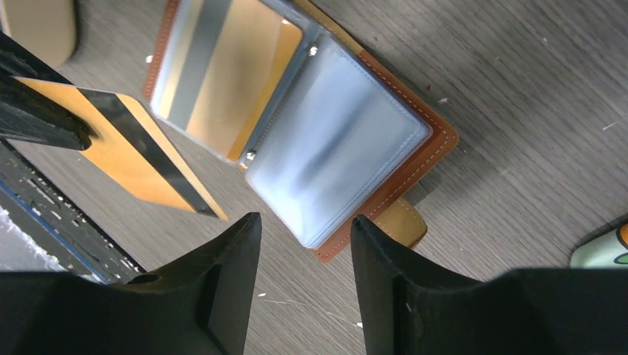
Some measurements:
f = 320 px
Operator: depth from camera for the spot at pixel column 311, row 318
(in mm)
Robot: ~242 mm
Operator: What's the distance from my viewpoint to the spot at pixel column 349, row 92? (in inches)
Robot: ~5.6 in
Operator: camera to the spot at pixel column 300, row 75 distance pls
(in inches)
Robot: ~6.0 in
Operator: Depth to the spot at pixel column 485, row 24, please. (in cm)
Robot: ~12.7 cm
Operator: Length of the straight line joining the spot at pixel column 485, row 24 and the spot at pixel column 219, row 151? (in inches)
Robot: ~5.7 in
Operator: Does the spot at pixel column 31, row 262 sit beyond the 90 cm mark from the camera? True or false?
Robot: false
